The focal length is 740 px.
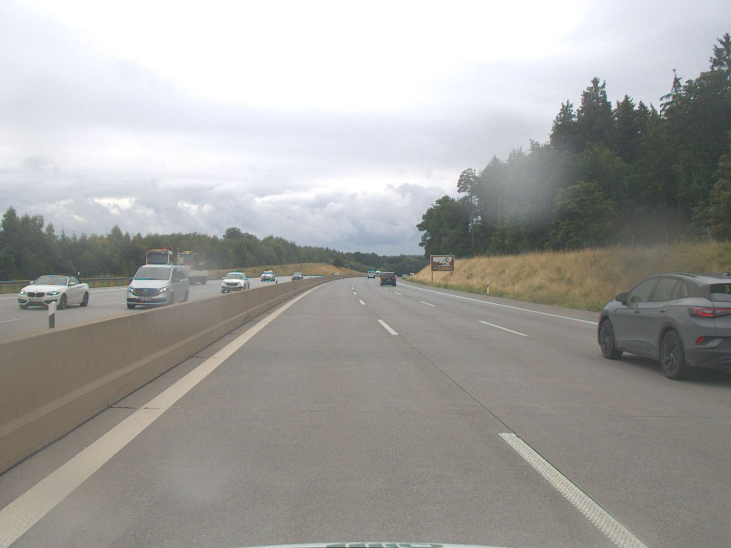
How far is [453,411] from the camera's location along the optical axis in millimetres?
8350

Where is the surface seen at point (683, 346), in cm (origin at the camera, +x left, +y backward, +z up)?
(-481, -1130, -104)

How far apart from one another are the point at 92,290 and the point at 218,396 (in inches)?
1057

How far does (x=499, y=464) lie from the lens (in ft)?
20.1

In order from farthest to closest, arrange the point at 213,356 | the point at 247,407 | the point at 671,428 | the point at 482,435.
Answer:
the point at 213,356 > the point at 247,407 > the point at 671,428 > the point at 482,435

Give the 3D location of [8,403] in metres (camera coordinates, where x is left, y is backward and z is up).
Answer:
(2.79, -5.70, -0.96)

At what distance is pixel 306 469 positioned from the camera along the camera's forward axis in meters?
5.82

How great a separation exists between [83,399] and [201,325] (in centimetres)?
734

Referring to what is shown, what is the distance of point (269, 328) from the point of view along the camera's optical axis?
20.2 meters

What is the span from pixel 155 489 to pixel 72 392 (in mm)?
2300

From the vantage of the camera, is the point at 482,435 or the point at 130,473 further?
the point at 482,435

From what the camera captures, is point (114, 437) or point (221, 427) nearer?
point (114, 437)

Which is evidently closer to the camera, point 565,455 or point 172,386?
point 565,455

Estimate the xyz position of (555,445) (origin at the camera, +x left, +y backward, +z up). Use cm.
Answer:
(-174, -683, -150)

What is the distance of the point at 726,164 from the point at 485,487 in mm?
51241

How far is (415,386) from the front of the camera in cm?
1004

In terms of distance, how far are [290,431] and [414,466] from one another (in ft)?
5.43

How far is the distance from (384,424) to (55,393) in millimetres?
3176

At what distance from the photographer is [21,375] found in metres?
6.04

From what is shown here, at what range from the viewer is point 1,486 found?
514cm

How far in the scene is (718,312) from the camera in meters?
10.3

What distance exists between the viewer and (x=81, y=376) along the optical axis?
24.4ft

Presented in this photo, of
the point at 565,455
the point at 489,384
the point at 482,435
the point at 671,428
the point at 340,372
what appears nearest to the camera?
the point at 565,455
